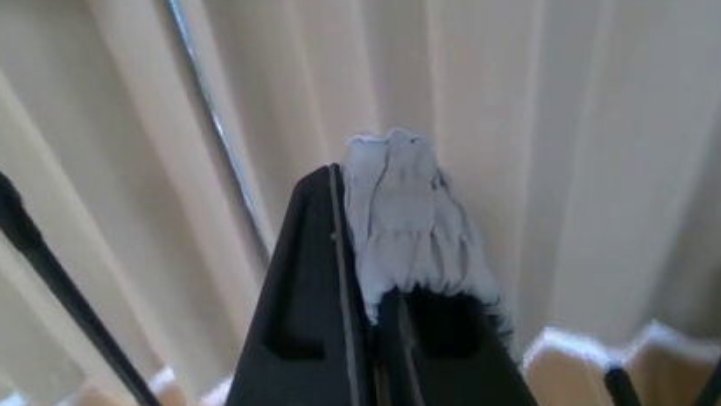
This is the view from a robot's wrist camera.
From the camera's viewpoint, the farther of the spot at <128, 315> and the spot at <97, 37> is the spot at <128, 315>.
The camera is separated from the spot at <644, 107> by 79.0 cm.
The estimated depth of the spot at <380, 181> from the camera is 9.7 cm.
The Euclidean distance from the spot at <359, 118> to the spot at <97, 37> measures 34.0 cm.
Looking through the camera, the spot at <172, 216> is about 89.5 cm away.
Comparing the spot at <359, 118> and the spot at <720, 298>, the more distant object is the spot at <720, 298>.
